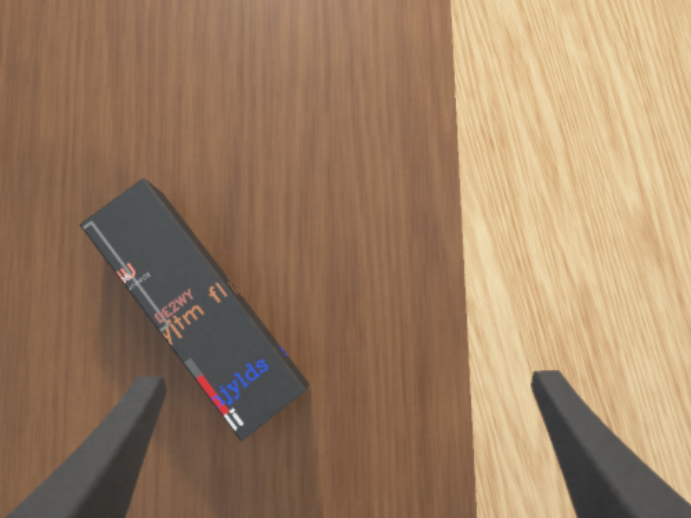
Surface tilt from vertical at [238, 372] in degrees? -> 90
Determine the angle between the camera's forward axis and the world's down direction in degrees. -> 8
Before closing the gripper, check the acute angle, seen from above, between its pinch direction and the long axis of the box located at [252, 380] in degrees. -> 52
